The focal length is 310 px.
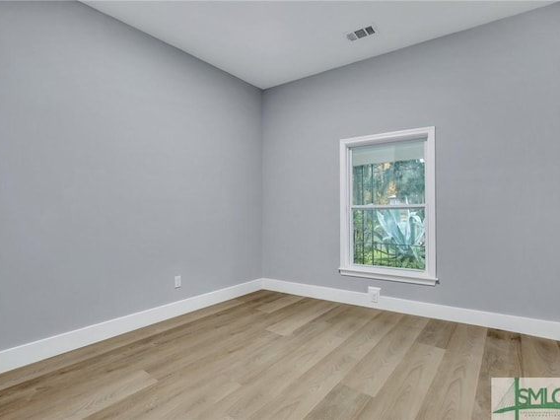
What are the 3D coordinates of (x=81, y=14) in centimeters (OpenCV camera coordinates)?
(-167, -164, 256)

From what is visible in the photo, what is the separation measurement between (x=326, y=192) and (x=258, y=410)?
2684 millimetres

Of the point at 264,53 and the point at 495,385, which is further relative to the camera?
the point at 264,53

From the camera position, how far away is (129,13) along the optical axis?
2.73 m

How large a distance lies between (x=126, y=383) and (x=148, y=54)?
2906 millimetres

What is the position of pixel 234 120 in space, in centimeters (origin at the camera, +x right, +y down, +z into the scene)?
(-61, -117, 404)

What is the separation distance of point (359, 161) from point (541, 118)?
1.72 m

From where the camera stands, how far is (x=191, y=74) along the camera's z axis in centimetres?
348

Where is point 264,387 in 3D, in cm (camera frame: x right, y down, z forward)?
(-10, 113, 195)

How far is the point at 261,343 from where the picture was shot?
2.60 metres

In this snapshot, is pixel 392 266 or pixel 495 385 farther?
pixel 392 266

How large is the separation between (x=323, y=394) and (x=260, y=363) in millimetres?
569

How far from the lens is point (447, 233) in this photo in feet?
10.3

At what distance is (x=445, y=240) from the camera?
3146 mm

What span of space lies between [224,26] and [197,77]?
778 millimetres

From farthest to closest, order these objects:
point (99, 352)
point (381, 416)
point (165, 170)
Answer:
point (165, 170)
point (99, 352)
point (381, 416)

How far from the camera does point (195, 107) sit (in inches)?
139

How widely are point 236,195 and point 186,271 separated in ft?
3.90

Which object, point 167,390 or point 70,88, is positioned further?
point 70,88

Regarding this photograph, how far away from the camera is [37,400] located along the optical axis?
1813 millimetres

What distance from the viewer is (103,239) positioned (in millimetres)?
2687

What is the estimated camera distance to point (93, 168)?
2.63 meters

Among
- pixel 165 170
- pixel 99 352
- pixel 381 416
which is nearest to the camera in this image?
pixel 381 416
